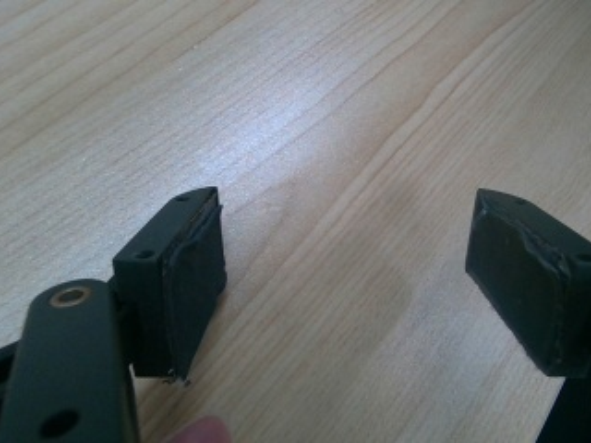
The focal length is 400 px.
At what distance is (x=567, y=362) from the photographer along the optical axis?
7.1cm

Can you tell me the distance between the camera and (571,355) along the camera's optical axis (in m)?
0.070

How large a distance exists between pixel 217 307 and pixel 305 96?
73 millimetres

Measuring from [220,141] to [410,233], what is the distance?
64 mm

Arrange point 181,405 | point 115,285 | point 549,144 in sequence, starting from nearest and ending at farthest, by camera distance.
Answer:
1. point 115,285
2. point 181,405
3. point 549,144

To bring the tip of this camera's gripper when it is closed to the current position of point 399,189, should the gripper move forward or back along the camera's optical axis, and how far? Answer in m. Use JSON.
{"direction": "forward", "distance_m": 0.020}

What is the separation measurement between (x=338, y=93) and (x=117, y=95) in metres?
0.068

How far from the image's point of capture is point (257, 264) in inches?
4.37

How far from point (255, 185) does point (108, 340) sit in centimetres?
6.7

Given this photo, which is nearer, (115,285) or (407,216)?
(115,285)

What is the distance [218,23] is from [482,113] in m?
0.099

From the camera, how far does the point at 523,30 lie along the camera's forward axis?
0.163 metres

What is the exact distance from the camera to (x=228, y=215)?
11.4 cm

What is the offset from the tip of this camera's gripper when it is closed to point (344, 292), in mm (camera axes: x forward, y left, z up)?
(6, -2, -25)

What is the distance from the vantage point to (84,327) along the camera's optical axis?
6.2 centimetres

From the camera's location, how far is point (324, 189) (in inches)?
4.81

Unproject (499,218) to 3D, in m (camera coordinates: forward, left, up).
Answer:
(0.086, -0.045, 0.001)

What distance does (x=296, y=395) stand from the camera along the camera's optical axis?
0.335 ft

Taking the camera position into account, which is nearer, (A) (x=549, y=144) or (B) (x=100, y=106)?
(B) (x=100, y=106)

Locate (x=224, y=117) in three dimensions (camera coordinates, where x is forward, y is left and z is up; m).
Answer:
(0.124, 0.021, 0.032)

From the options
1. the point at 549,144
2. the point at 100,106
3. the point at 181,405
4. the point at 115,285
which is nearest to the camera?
the point at 115,285

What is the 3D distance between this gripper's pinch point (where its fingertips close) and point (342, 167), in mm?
23

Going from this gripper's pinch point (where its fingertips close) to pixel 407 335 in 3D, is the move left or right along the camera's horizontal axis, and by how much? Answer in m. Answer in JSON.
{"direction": "right", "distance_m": 0.020}

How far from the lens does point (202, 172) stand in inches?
4.60

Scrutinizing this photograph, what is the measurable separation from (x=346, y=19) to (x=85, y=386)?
0.464 ft

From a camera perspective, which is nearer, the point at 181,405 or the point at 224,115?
the point at 181,405

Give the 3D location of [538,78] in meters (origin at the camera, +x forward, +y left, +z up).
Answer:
(0.155, -0.098, 0.058)
